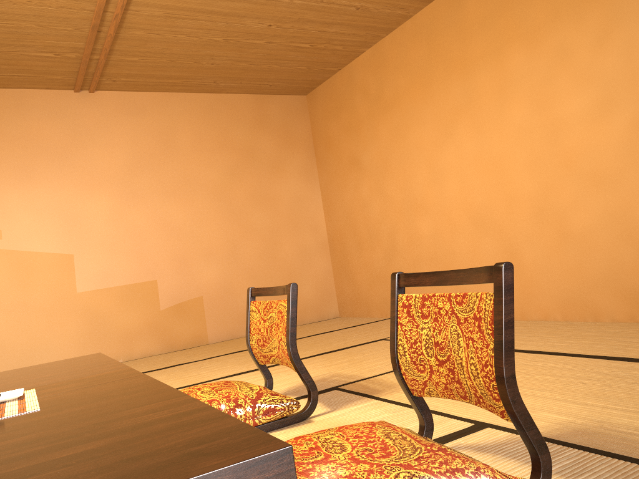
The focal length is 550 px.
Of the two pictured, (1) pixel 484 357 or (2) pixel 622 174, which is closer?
(1) pixel 484 357

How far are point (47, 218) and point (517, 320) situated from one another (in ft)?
13.0

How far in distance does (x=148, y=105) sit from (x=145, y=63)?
0.70 meters

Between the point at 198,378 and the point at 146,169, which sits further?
the point at 146,169

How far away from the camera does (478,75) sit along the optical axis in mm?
3999

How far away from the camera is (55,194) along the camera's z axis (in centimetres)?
486

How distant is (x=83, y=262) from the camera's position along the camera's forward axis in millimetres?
4916

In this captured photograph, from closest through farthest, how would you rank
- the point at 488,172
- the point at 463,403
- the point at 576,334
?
the point at 463,403, the point at 576,334, the point at 488,172

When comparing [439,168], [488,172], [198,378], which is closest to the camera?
[198,378]

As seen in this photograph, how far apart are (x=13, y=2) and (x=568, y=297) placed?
397 cm

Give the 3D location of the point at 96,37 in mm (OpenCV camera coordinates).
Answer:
(-1641, -1567, 4070)

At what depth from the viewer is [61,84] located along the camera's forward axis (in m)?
4.84

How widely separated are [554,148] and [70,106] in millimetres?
4067

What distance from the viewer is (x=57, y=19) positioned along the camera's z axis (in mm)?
3728

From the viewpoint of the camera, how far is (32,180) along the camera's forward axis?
4784mm

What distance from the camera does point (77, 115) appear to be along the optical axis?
5.01 meters

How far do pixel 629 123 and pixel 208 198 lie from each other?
3750 millimetres

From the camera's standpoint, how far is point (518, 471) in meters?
1.42

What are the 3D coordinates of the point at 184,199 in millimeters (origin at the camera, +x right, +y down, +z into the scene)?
(-1320, -495, 5405)

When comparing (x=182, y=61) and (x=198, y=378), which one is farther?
(x=182, y=61)

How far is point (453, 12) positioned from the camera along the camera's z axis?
13.6 feet

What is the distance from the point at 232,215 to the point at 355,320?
164cm

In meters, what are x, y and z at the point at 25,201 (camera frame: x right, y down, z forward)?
(-2.52, -0.42, 4.74)
